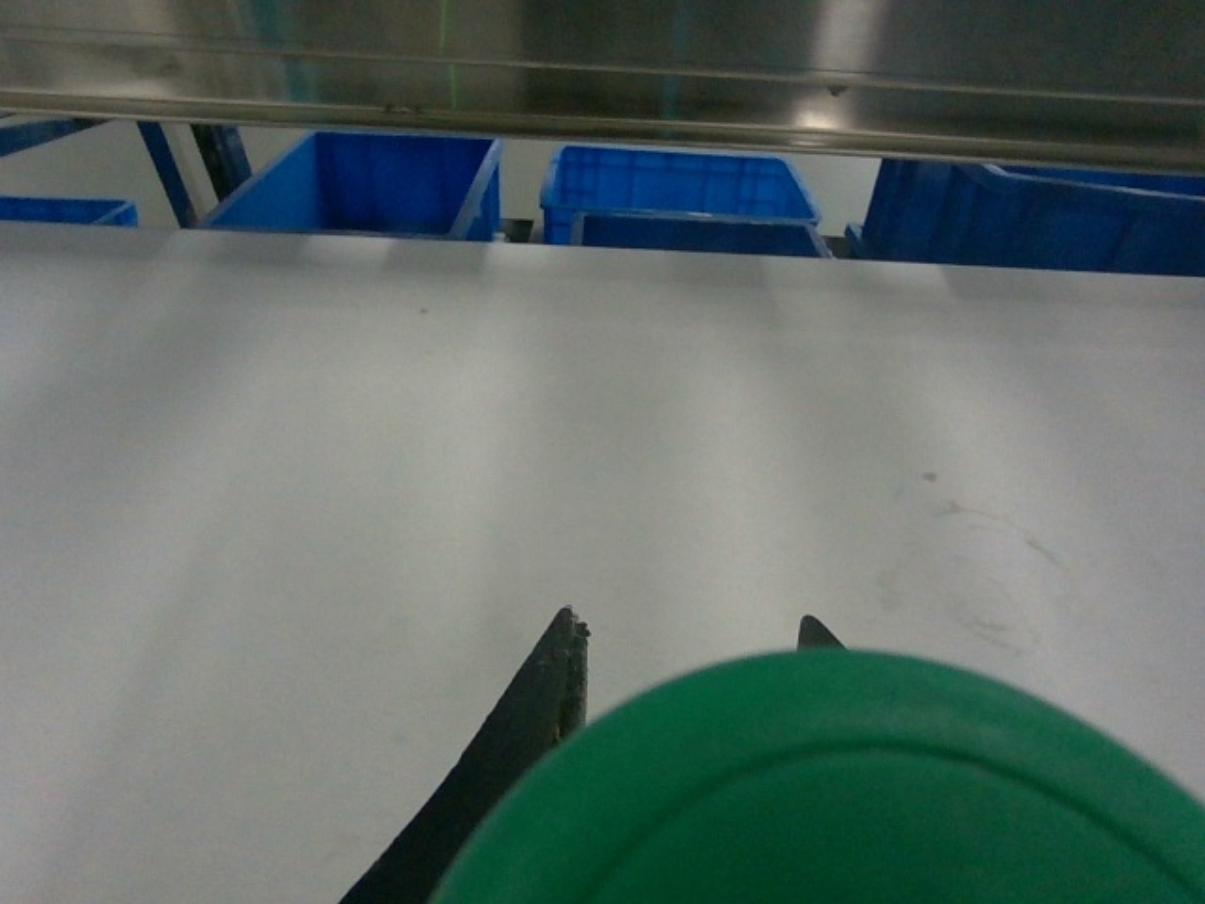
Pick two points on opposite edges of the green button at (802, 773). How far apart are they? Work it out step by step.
Physical span: about 4.9 cm
Endpoints: (526, 773), (1162, 773)
Apparent span = 1162 - 526 = 636 px
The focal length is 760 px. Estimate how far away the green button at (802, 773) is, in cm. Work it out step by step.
Distance = focal length * physical span / apparent span = 760 * 4.9 / 636 = 5.9 cm
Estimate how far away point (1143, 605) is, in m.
0.29
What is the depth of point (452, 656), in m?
0.26
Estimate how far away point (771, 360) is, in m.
0.38
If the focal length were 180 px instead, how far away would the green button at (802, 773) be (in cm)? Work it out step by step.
Distance = focal length * physical span / apparent span = 180 * 4.9 / 636 = 1.4 cm
